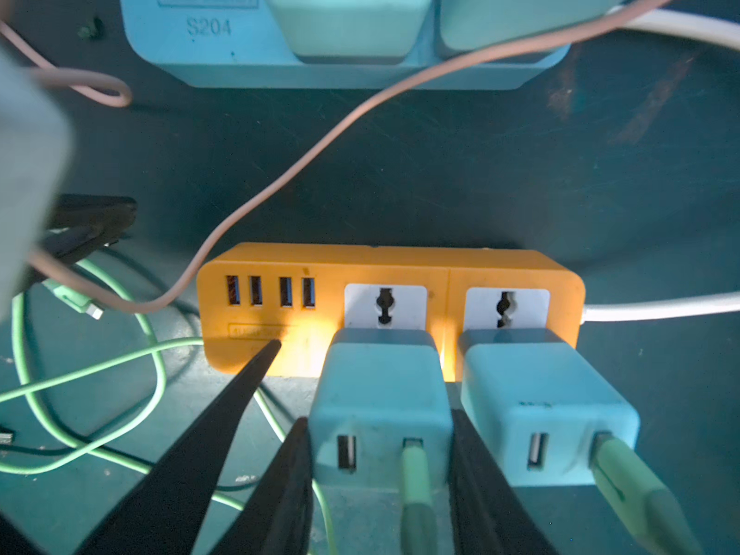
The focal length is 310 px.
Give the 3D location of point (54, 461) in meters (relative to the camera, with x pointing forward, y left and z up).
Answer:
(0.180, 0.177, -0.096)

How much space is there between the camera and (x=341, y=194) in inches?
6.03

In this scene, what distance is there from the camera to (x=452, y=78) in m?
0.13

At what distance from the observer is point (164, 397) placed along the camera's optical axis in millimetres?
179

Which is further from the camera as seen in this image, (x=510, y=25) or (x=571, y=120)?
(x=571, y=120)

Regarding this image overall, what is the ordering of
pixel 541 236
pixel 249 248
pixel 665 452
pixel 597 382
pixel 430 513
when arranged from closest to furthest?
1. pixel 430 513
2. pixel 597 382
3. pixel 249 248
4. pixel 541 236
5. pixel 665 452

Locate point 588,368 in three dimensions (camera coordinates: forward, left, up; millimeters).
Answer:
(105, -73, -28)

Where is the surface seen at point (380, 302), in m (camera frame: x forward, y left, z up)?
(0.127, -0.004, -0.009)

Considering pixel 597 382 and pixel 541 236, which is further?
pixel 541 236

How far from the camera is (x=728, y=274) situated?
0.569 feet

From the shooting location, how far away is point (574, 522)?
0.22 meters

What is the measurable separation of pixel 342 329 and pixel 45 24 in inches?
6.98

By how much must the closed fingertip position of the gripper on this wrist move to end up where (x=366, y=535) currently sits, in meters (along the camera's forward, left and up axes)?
(0.114, 0.004, -0.111)

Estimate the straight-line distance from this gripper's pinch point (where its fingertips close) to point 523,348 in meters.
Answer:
0.06

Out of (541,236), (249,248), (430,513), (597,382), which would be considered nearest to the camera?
(430,513)

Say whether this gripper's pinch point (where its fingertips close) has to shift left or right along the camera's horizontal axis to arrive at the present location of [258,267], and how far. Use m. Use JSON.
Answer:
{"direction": "left", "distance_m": 0.045}

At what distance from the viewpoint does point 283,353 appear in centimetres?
13.3

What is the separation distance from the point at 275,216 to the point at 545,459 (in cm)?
14.0

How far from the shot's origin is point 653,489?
7.5 centimetres

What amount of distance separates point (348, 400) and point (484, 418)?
0.148 feet

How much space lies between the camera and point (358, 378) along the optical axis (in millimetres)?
96

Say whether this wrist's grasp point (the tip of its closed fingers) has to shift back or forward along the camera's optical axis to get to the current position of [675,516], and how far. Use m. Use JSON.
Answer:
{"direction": "back", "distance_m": 0.026}

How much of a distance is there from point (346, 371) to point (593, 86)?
0.17 meters

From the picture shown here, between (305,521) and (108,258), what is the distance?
15.1cm

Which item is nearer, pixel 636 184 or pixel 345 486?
pixel 345 486

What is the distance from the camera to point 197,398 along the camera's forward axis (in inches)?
7.09

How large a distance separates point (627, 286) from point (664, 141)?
71 millimetres
